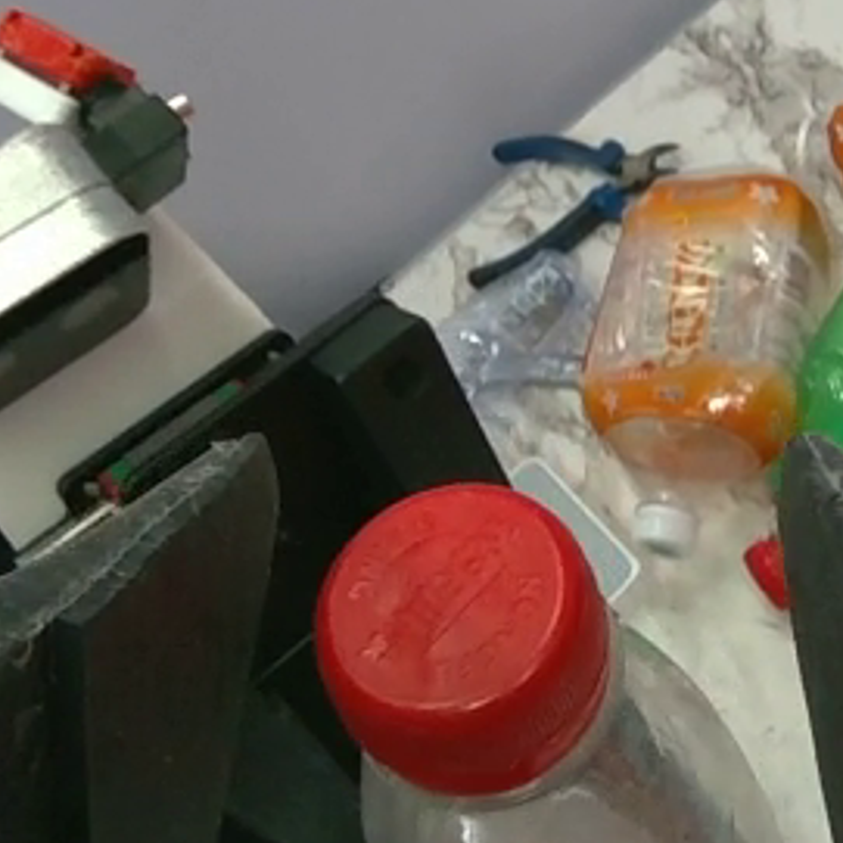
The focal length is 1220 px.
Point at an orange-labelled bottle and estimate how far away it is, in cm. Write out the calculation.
Position in the image: (723, 259)
Endpoints: (670, 482), (739, 173)
Size in the image = √((739 - 670)² + (482 - 173)²) = 317 px
Actual size ≈ 15.8 cm
Distance from the camera = focal length × actual size / size in the image = 1220 × 15.8 / 317 = 60.8 cm
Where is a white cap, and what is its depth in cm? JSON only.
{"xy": [661, 524], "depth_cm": 55.4}
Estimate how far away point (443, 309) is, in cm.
78.1
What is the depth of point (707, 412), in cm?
55.9
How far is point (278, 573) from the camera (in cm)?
22.0
